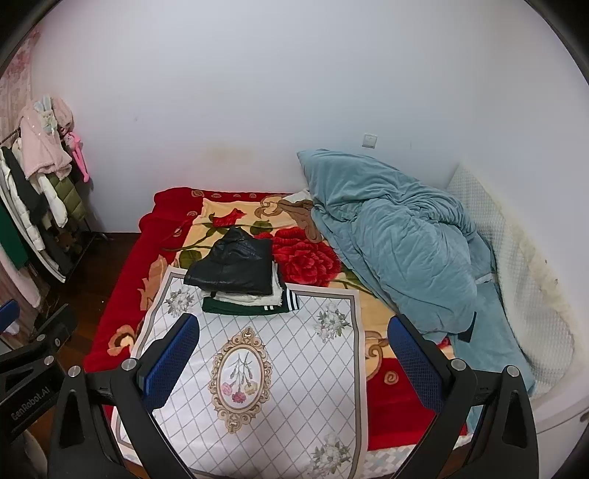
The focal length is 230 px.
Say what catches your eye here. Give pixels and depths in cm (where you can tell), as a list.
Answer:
- red rose blanket (306, 257)
- rumpled blue quilt (398, 243): 96.7 cm

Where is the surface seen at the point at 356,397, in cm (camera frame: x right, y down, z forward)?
(25.9, 59.8, 74.2)

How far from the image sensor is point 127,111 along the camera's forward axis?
978 millimetres

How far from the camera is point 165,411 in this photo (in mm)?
589

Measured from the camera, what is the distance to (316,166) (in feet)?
3.827

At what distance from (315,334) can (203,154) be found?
1.246 meters

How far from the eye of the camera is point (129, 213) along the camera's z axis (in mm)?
1584

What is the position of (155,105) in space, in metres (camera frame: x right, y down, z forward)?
(-0.845, -0.888, 1.002)

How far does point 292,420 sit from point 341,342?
404mm

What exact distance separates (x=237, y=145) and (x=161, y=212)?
70.0 cm

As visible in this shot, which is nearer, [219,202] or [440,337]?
[440,337]

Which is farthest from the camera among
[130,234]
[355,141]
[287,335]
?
[130,234]

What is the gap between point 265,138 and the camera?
4.083ft

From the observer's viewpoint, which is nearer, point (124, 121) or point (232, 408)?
point (232, 408)

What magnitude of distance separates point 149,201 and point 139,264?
715mm

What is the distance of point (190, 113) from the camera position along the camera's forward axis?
108.6 centimetres

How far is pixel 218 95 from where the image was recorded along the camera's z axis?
40.42 inches

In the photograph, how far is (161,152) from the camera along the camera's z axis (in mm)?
1246
